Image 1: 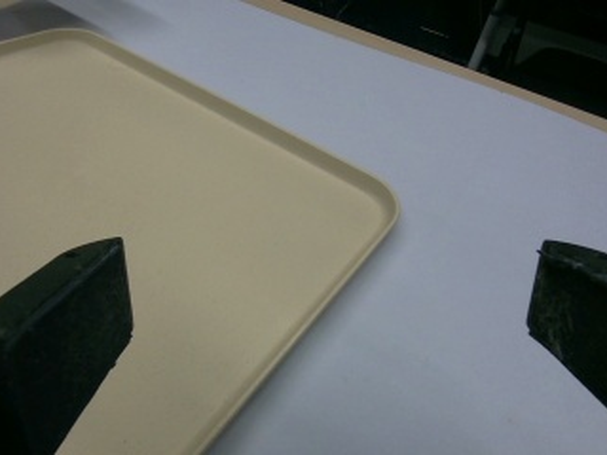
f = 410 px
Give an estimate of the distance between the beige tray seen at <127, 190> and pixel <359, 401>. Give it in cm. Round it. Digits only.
19
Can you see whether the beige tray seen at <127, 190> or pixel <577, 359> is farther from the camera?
beige tray seen at <127, 190>
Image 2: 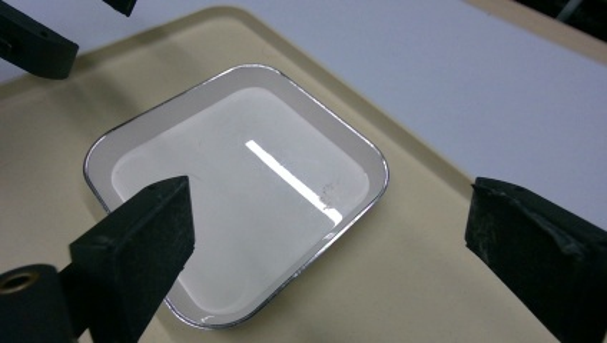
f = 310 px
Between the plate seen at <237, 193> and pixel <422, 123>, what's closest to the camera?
plate seen at <237, 193>
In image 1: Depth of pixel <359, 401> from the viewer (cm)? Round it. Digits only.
19
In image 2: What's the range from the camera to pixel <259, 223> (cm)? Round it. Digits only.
19
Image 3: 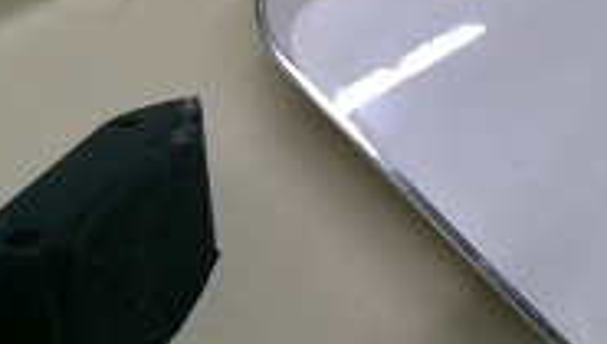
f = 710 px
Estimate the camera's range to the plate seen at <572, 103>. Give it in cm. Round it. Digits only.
19
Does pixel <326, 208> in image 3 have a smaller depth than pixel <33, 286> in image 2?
No.
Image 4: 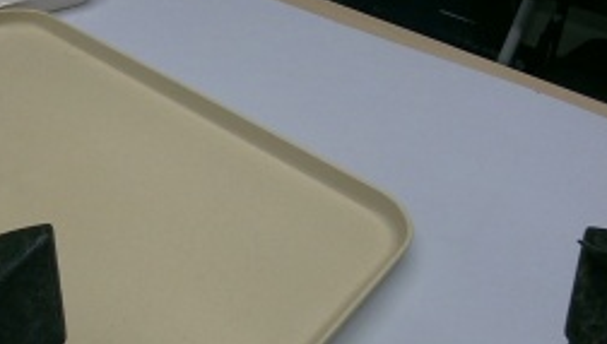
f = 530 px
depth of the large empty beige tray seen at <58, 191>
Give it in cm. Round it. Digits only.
28
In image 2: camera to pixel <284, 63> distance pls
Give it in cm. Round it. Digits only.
27
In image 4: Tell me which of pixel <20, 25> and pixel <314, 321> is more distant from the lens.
pixel <20, 25>
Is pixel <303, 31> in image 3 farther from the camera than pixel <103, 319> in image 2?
Yes.
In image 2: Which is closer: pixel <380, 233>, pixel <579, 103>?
pixel <380, 233>
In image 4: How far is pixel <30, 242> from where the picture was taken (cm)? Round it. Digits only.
8
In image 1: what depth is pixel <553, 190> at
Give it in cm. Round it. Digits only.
33
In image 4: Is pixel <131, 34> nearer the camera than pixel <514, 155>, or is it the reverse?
pixel <514, 155>
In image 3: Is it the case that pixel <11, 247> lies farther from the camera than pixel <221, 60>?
No.
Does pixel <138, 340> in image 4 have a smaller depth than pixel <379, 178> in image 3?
No.
